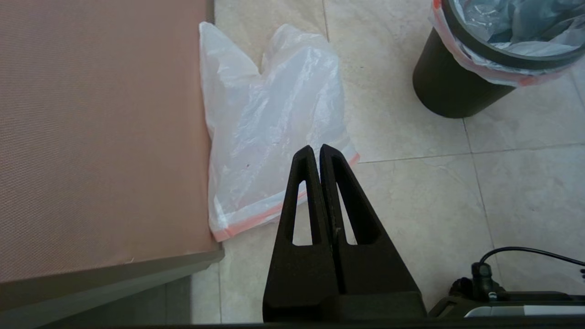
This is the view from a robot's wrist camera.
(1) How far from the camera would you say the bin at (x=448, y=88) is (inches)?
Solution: It's roughly 25.3 in from the lens.
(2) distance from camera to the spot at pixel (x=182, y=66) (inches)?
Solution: The spot at pixel (x=182, y=66) sits about 20.1 in away.
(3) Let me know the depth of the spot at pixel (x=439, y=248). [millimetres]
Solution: Approximately 663 mm.
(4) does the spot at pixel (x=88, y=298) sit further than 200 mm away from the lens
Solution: Yes.
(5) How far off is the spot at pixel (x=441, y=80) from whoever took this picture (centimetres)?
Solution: Looks like 63.7 cm.
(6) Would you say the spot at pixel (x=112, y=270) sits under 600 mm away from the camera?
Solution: Yes.
